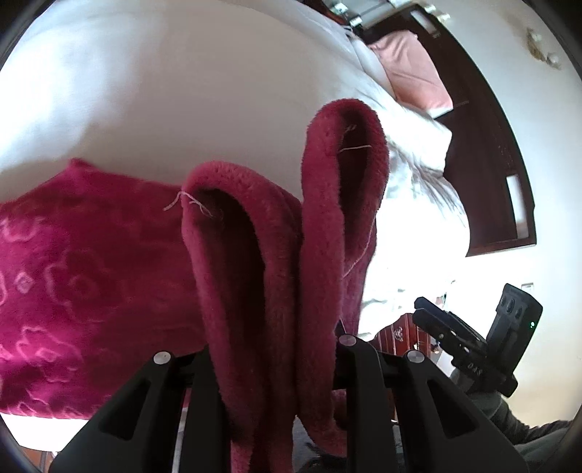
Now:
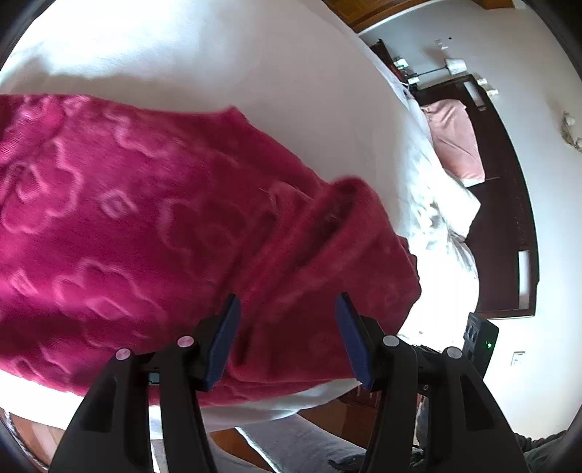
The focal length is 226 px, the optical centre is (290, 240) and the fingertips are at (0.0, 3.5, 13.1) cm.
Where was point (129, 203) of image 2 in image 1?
[29, 279]
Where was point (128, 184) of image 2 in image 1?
[24, 265]
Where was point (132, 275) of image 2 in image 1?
[47, 329]
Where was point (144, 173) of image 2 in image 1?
[28, 253]
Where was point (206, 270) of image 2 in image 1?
[84, 313]
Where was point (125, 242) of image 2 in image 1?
[36, 307]
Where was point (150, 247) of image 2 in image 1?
[50, 306]
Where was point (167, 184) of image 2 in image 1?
[42, 255]
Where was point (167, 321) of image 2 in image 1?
[81, 354]
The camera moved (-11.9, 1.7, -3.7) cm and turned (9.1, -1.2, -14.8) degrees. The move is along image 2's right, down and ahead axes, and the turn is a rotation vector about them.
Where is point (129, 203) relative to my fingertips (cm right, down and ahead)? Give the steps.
Match in image 1: (29, 279)
Lens distortion: too large to triangulate
Estimated depth ≈ 11.5 cm
Right of the camera ≈ -10.2 cm
Down from the camera ≈ -2.3 cm
Offset = (right, down, depth) − fingertips = (-10.2, -2.3, 11.5) − (0.0, 3.5, 13.1) = (-10.2, -5.8, -1.6) cm
Between the fingers? no
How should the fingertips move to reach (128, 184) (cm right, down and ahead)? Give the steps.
Match in image 1: (24, 265)
Lens distortion: too large to triangulate
Estimated depth ≈ 11.4 cm
Right of the camera ≈ -10.4 cm
Down from the camera ≈ -3.6 cm
Offset = (right, down, depth) − fingertips = (-10.4, -3.6, 11.4) − (0.0, 3.5, 13.1) = (-10.4, -7.1, -1.7) cm
Between the fingers? no
